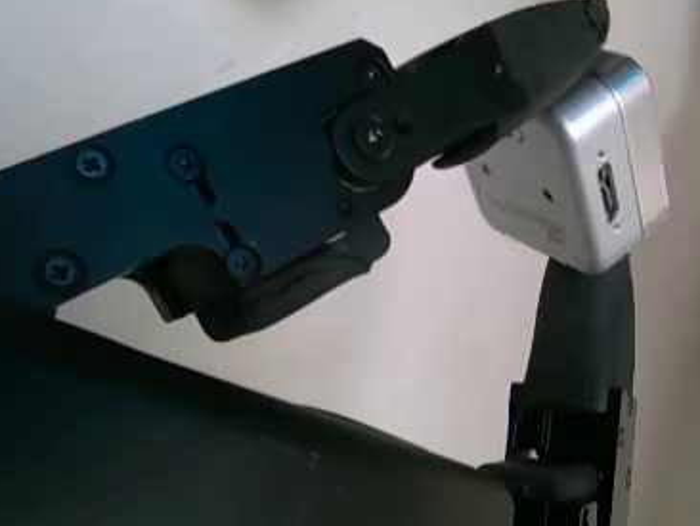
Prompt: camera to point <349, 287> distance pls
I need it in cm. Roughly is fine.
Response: 33 centimeters

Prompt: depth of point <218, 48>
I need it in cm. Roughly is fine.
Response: 23 centimeters

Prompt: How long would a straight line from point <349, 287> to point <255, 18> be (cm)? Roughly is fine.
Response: 13 centimeters

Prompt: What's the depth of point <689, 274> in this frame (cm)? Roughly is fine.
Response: 67 centimeters

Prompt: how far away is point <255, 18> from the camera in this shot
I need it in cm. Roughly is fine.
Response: 24 centimeters

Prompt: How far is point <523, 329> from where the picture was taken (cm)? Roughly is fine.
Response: 54 centimeters

